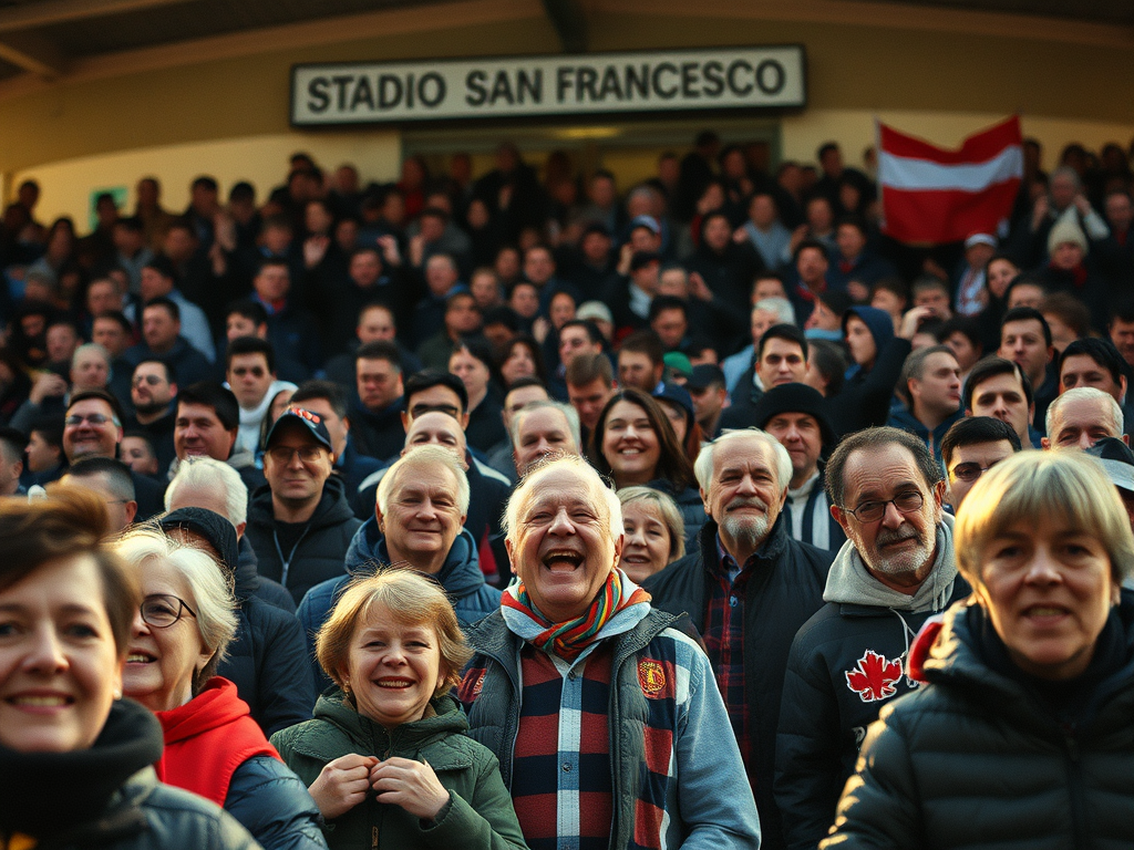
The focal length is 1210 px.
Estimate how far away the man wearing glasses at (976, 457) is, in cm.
398.6
